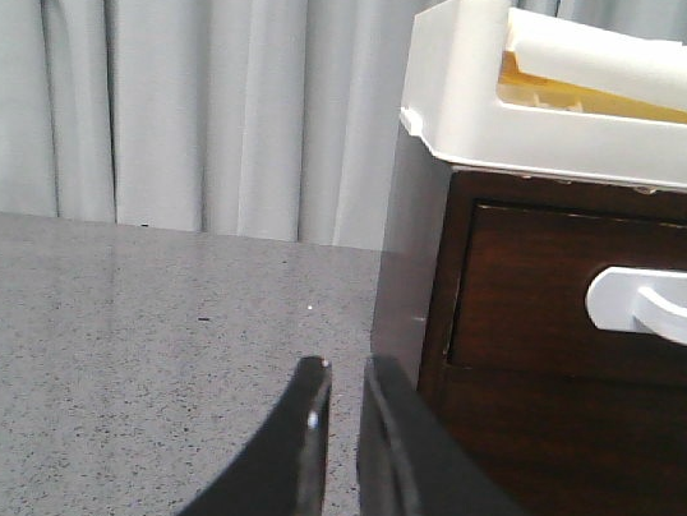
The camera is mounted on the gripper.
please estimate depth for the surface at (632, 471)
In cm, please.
31.9
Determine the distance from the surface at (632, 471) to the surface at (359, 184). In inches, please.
22.1
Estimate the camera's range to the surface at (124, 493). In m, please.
0.377
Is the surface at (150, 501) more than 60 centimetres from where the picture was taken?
no
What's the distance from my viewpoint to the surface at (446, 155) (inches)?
11.1
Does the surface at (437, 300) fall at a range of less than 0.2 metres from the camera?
no
